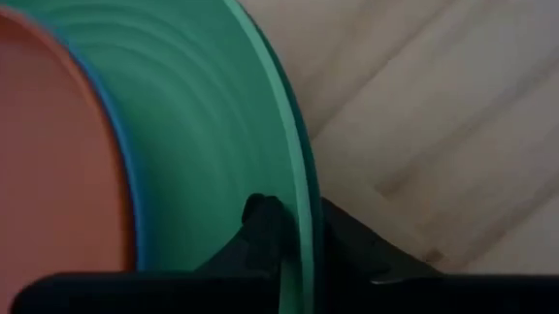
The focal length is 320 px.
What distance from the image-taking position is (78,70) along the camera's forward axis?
0.425ft

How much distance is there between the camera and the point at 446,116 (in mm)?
119

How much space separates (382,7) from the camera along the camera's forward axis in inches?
5.10

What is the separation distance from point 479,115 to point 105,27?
163mm

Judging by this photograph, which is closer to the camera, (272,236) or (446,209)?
(272,236)

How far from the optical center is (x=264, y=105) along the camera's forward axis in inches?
4.23

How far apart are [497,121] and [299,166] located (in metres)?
0.080

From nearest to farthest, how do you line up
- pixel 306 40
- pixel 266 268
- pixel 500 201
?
pixel 266 268, pixel 500 201, pixel 306 40

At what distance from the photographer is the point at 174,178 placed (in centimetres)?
13.1

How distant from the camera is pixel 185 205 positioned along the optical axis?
0.129 meters

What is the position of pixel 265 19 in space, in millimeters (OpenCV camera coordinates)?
(-6, -62, 141)

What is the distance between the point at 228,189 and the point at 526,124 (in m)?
0.111

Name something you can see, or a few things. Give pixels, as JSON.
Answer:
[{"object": "green plates", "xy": [302, 236]}]

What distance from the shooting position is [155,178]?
0.133 m

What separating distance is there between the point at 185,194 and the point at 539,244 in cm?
13.0

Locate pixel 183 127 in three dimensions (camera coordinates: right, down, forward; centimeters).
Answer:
(-4.0, -1.2, 13.2)

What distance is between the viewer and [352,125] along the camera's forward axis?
0.415 ft

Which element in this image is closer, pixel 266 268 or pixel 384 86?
pixel 266 268
